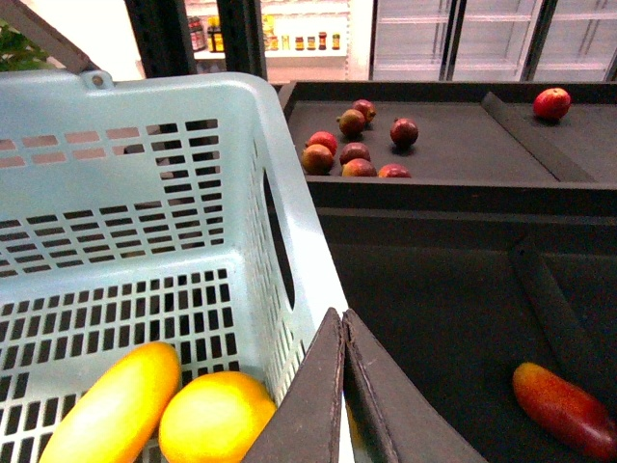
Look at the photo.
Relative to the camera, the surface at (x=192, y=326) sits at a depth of 36.0 cm.
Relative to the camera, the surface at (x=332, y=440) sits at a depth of 6.0 cm.
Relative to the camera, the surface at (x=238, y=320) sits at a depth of 36.3 cm.
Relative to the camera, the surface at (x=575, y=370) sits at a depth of 52.2 cm.
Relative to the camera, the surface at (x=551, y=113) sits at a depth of 119.1 cm.
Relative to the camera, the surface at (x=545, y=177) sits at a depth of 94.7 cm.
